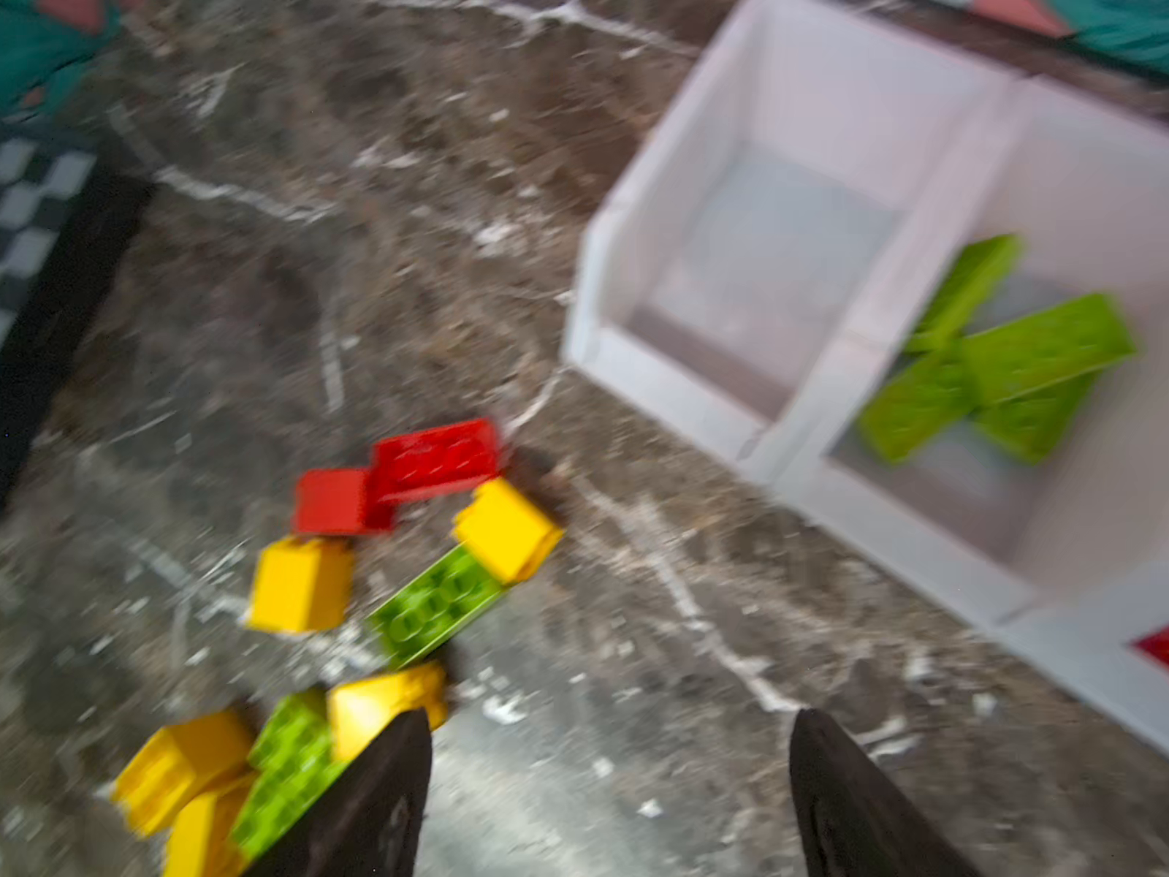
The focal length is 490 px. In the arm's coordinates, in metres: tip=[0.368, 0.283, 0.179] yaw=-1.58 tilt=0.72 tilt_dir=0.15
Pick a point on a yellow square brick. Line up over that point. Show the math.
Yellow square brick: pixel (302, 586)
Spot straight below the gripper: (652, 639)
Offset right in the picture ~ -0.179 m
Offset up in the picture ~ 0.023 m
Picture right, in the arm's axes = (cos(yaw), sin(yaw)) = (cos(-1.58), sin(-1.58)) = (-0.009, -1.000)
Picture up, in the arm's axes = (-sin(yaw), cos(yaw)) = (1.000, -0.009)
Move = offset right * picture right + offset up * picture up = -0.179 * (-0.009, -1.000) + 0.023 * (1.000, -0.009) = (0.025, 0.179) m
Target = tip + move = (0.368, 0.283) + (0.025, 0.179) = (0.393, 0.462) m
Length of the move = sqrt(0.025**2 + 0.179**2) = 0.181 m
Lined up before moving (within 0.02 m)? 0.181 >= 0.02, so no
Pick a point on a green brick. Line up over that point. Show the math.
Green brick: pixel (984, 263)
Spot straight below the gripper: (652, 639)
Offset right in the picture ~ 0.162 m
Offset up in the picture ~ 0.166 m
Picture right, in the arm's axes = (cos(yaw), sin(yaw)) = (cos(-1.58), sin(-1.58)) = (-0.009, -1.000)
Picture up, in the arm's axes = (-sin(yaw), cos(yaw)) = (1.000, -0.009)
Move = offset right * picture right + offset up * picture up = 0.162 * (-0.009, -1.000) + 0.166 * (1.000, -0.009) = (0.165, -0.163) m
Target = tip + move = (0.368, 0.283) + (0.165, -0.163) = (0.533, 0.120) m
Length of the move = sqrt(0.165**2 + (-0.163)**2) = 0.232 m
Lined up before moving (within 0.02 m)? 0.232 >= 0.02, so no
